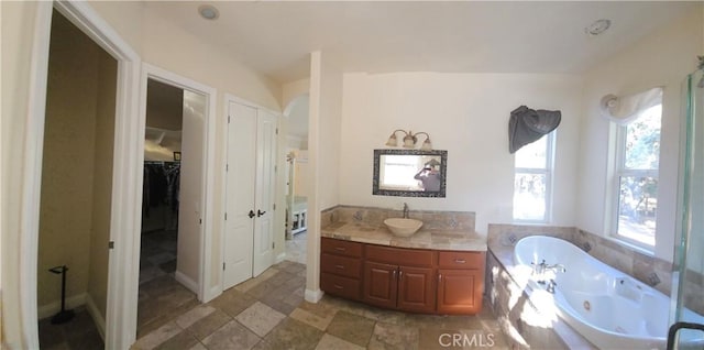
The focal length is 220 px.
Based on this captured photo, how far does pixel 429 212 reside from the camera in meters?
2.62

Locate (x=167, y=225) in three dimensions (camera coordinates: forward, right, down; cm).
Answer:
(443, -378, 103)

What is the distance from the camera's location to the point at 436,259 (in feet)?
6.80

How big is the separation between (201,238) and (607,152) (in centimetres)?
413

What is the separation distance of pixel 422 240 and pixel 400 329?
0.81 m

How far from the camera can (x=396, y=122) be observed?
2.71 metres

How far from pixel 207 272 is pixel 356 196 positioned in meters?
1.80

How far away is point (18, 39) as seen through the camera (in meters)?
0.75

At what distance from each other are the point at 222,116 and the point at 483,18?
2523mm

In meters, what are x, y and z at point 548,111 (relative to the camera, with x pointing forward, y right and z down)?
(2.39, 2.17, -0.70)

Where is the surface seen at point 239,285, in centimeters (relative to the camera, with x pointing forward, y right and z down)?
(250, -130, 128)

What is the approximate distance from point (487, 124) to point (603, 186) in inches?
47.7

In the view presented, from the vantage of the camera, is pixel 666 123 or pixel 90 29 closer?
pixel 90 29

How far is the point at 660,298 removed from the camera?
1526 mm

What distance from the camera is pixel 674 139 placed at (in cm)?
160

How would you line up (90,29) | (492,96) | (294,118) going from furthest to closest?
(294,118) > (492,96) > (90,29)

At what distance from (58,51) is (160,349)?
2.74m

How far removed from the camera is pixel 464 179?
2.61 m

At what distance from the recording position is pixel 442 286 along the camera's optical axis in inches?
80.7

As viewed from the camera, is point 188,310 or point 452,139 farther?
point 452,139

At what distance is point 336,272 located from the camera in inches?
89.3

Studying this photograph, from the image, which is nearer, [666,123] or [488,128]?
[666,123]

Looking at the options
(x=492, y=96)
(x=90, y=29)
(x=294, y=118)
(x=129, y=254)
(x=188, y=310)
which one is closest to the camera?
(x=90, y=29)
